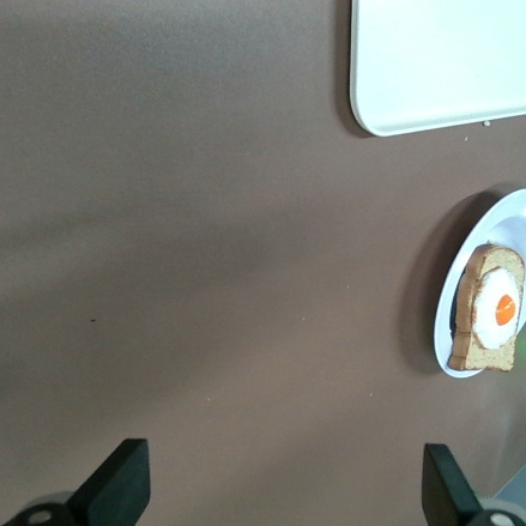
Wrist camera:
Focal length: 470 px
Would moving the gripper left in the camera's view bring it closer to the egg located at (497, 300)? No
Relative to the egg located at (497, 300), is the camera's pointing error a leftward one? Yes
